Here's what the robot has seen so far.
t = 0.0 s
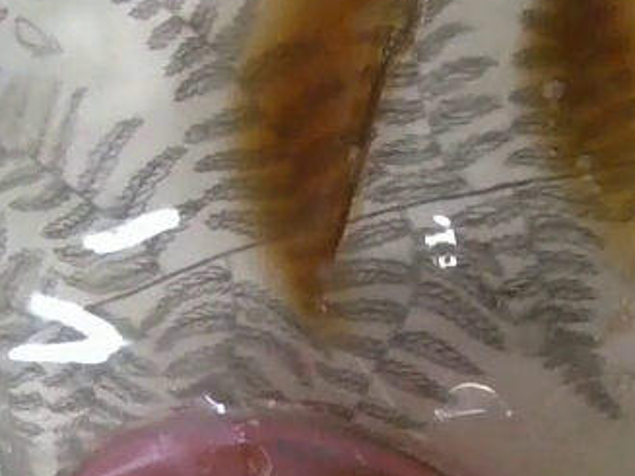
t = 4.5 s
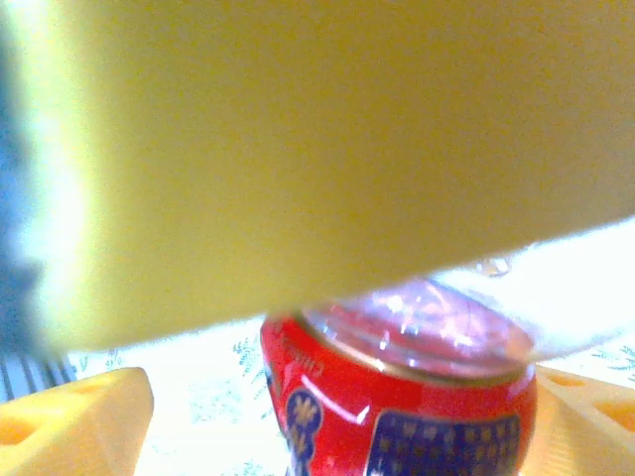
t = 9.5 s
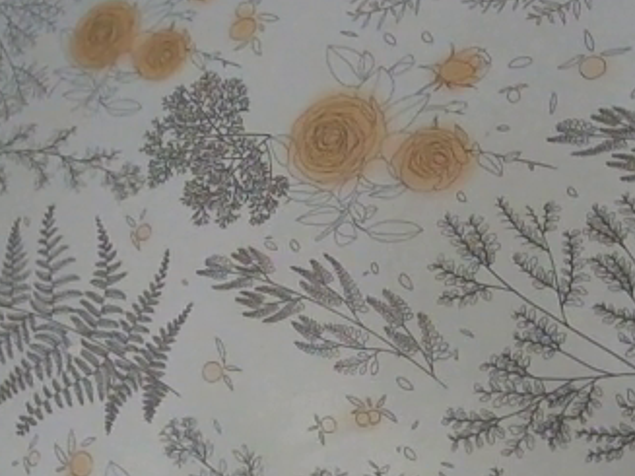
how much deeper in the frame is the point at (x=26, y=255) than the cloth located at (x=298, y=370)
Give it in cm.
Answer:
6.8 centimetres.
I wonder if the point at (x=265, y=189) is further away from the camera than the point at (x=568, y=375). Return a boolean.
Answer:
True
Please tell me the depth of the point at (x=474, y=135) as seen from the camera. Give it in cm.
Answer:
28.5 centimetres.
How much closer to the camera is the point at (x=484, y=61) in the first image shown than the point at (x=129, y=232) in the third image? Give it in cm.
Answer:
23.9 centimetres.
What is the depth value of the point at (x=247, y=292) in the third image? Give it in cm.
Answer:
29.5 centimetres.
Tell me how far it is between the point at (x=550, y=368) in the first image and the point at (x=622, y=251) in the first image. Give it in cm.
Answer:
1.6 centimetres.
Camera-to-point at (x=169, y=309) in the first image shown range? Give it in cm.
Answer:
10.6 centimetres.
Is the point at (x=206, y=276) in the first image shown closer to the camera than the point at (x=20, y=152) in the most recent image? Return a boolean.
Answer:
True
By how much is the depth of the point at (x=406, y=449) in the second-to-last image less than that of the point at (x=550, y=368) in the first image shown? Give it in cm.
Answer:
2.3 centimetres.
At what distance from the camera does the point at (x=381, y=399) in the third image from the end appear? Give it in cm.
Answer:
9.7 centimetres.
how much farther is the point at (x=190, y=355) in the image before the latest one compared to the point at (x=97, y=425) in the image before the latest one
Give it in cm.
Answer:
32.6 centimetres.
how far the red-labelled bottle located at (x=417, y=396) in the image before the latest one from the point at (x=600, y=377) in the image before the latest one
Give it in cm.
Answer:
25.3 centimetres.
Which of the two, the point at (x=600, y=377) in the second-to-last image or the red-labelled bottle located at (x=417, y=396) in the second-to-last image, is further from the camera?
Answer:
The point at (x=600, y=377) in the second-to-last image.
